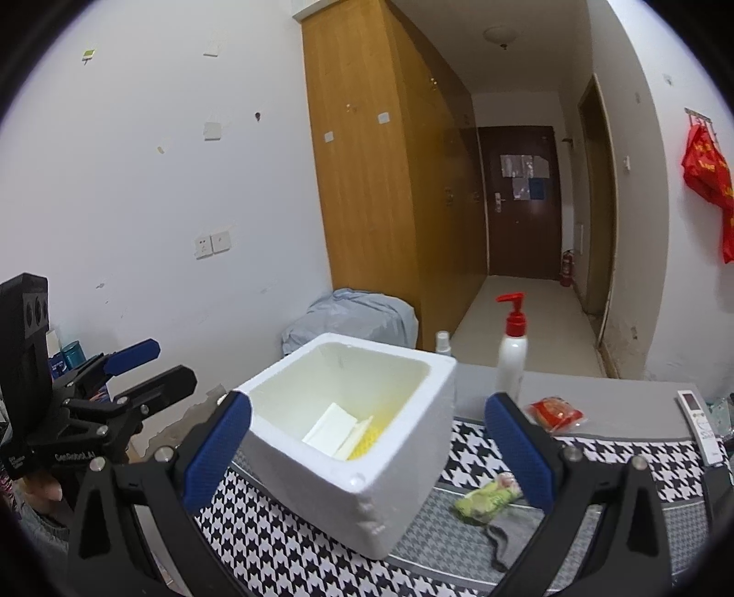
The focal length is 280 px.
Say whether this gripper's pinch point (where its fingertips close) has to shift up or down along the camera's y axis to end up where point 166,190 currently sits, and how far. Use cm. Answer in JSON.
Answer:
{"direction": "up", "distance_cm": 52.2}

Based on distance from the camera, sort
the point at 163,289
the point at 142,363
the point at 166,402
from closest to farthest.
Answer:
the point at 166,402, the point at 142,363, the point at 163,289

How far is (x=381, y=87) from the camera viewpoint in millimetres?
1123

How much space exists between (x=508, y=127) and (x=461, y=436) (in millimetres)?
3851

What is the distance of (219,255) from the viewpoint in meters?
1.102

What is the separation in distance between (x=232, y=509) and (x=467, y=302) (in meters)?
2.622

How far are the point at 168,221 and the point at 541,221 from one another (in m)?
3.780

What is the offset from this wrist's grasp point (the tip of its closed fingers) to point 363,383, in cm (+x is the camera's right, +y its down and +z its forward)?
(-0.6, 5.1, 21.1)

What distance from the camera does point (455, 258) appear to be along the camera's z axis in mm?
2080

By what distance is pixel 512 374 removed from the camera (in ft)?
1.039

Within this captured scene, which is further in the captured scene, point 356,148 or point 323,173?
point 323,173

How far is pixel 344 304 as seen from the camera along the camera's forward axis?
63.14 inches

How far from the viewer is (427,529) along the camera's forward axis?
236mm

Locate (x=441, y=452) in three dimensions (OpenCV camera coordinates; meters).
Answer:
(0.082, 0.156, 0.278)

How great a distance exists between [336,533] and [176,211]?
46.40 inches

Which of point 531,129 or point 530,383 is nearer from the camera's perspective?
point 530,383

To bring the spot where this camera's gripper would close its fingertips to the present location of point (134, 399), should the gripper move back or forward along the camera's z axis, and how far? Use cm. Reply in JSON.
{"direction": "back", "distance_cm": 2.6}

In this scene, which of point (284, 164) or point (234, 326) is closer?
point (234, 326)

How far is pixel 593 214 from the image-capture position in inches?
71.17

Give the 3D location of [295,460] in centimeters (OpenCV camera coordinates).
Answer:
(-5.0, 10.3, 17.3)

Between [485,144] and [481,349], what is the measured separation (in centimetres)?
276.9

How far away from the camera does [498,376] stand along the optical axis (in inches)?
12.98

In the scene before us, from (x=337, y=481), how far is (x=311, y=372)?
0.186 meters

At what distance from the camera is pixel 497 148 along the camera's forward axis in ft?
9.544

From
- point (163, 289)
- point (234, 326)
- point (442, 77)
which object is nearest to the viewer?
point (163, 289)

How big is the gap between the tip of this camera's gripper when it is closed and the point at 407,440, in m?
0.083

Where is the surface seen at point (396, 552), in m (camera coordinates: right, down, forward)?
(0.031, 0.252, 0.215)
